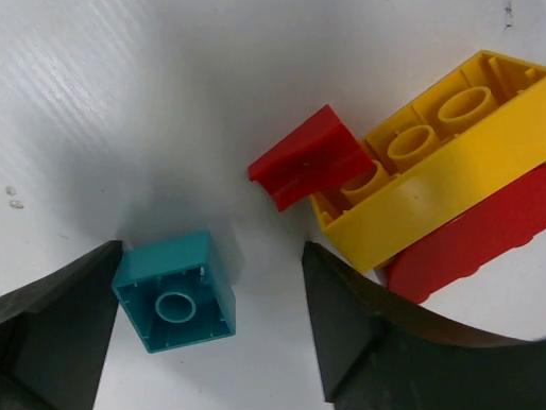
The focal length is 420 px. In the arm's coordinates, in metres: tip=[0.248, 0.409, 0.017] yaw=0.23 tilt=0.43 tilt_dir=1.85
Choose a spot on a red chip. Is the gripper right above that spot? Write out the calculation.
Red chip: pixel (309, 154)
Going straight down, the gripper lands at: (211, 252)
Offset right in the picture ≈ 0.028 m
Offset up in the picture ≈ 0.042 m
Picture right, in the arm's axes = (cos(yaw), sin(yaw)) = (cos(0.23), sin(0.23)) = (0.974, 0.228)
Picture up, in the arm's axes = (-sin(yaw), cos(yaw)) = (-0.228, 0.974)
Move = offset right × picture right + offset up × picture up = 0.028 × (0.974, 0.228) + 0.042 × (-0.228, 0.974) = (0.018, 0.047) m
New position = tip + move = (0.248, 0.409) + (0.018, 0.047) = (0.266, 0.456) m
Distance to move = √(0.018² + 0.047²) = 0.050 m
Lined up (within 0.02 m)? 0.050 ≥ 0.02, so no
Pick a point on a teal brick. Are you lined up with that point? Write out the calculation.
Teal brick: pixel (177, 291)
Going straight down, the gripper lands at: (211, 252)
Offset right in the picture ≈ -0.009 m
Offset up in the picture ≈ -0.001 m
Picture right, in the arm's axes = (cos(yaw), sin(yaw)) = (cos(0.23), sin(0.23)) = (0.974, 0.228)
Picture up, in the arm's axes = (-sin(yaw), cos(yaw)) = (-0.228, 0.974)
Move = offset right × picture right + offset up × picture up = -0.009 × (0.974, 0.228) + (-0.001) × (-0.228, 0.974) = (-0.009, -0.003) m
New position = tip + move = (0.248, 0.409) + (-0.009, -0.003) = (0.239, 0.406) m
Distance to move = √((-0.009)² + (-0.003)²) = 0.009 m
Lined up (within 0.02 m)? 0.009 < 0.02, so yes
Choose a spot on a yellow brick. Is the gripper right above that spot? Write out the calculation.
Yellow brick: pixel (442, 154)
Going straight down, the gripper lands at: (211, 252)
Offset right in the picture ≈ 0.057 m
Offset up in the picture ≈ 0.048 m
Picture right, in the arm's axes = (cos(yaw), sin(yaw)) = (cos(0.23), sin(0.23)) = (0.974, 0.228)
Picture up, in the arm's axes = (-sin(yaw), cos(yaw)) = (-0.228, 0.974)
Move = offset right × picture right + offset up × picture up = 0.057 × (0.974, 0.228) + 0.048 × (-0.228, 0.974) = (0.045, 0.060) m
New position = tip + move = (0.248, 0.409) + (0.045, 0.060) = (0.293, 0.469) m
Distance to move = √(0.045² + 0.060²) = 0.075 m
Lined up (within 0.02 m)? 0.075 ≥ 0.02, so no
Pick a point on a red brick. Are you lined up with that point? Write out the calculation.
Red brick: pixel (474, 245)
Going straight down, the gripper lands at: (211, 252)
Offset right in the picture ≈ 0.072 m
Offset up in the picture ≈ 0.022 m
Picture right, in the arm's axes = (cos(yaw), sin(yaw)) = (cos(0.23), sin(0.23)) = (0.974, 0.228)
Picture up, in the arm's axes = (-sin(yaw), cos(yaw)) = (-0.228, 0.974)
Move = offset right × picture right + offset up × picture up = 0.072 × (0.974, 0.228) + 0.022 × (-0.228, 0.974) = (0.065, 0.038) m
New position = tip + move = (0.248, 0.409) + (0.065, 0.038) = (0.313, 0.447) m
Distance to move = √(0.065² + 0.038²) = 0.075 m
Lined up (within 0.02 m)? 0.075 ≥ 0.02, so no
